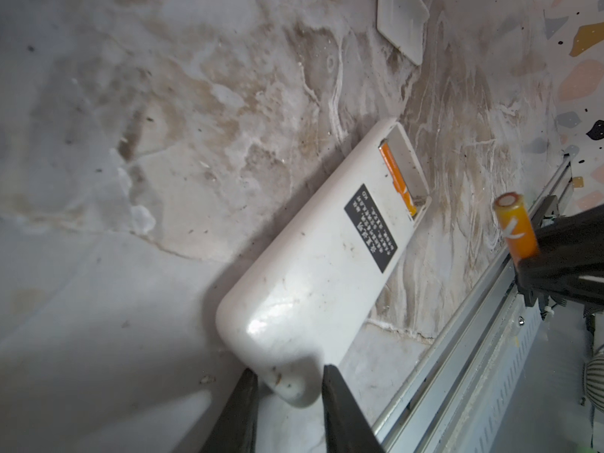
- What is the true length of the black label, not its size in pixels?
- 0.035 m.
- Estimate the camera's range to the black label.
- 0.113 m.
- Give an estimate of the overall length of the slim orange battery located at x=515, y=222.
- 0.032 m.
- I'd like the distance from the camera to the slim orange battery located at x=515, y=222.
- 0.109 m.
